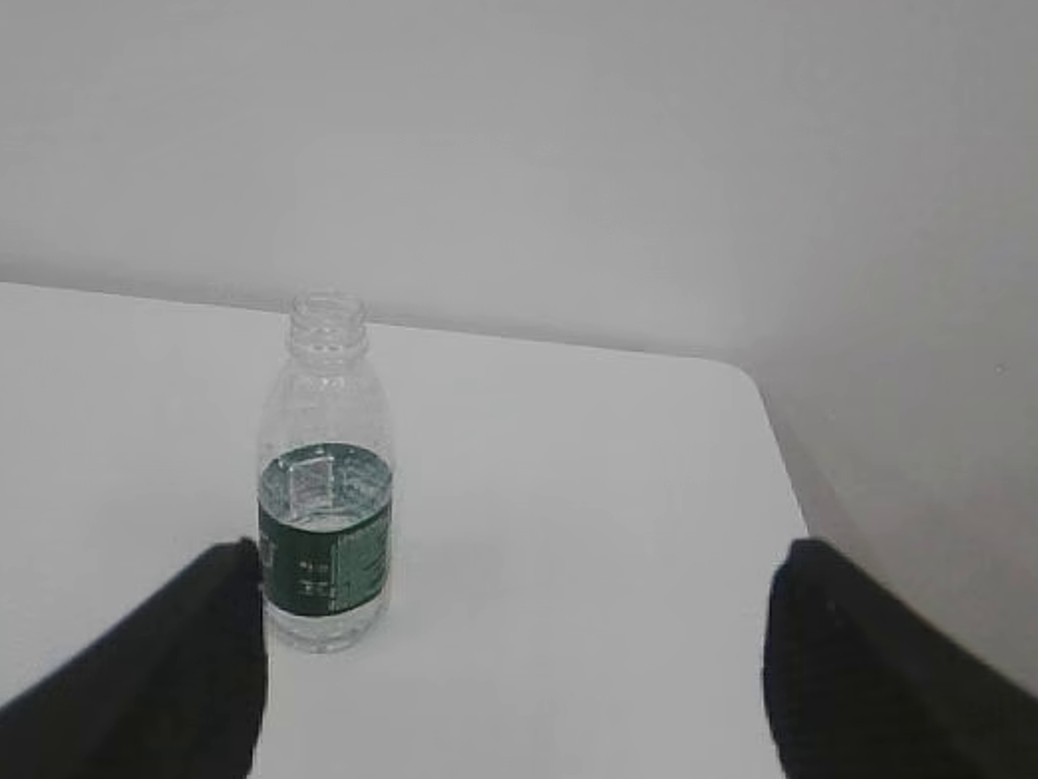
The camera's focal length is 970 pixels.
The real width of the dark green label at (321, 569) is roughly 57mm.
